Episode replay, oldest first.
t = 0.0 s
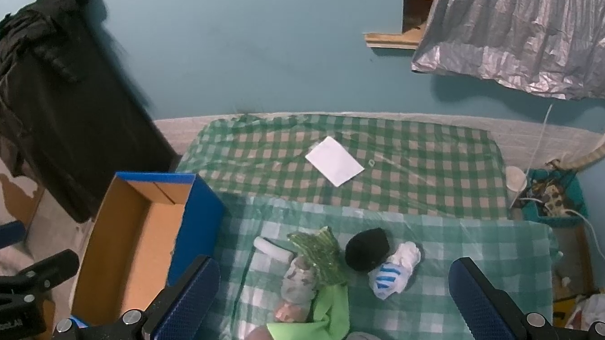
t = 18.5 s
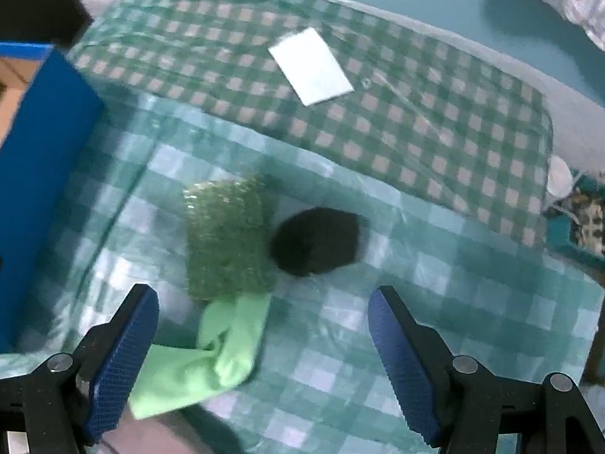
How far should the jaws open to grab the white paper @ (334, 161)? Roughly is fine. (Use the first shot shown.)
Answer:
12 cm
